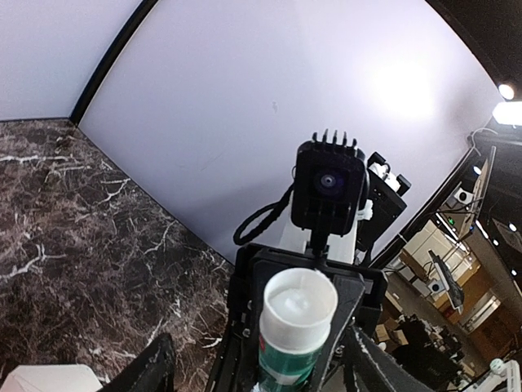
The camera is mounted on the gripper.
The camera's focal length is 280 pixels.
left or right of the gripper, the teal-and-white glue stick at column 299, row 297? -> Right.
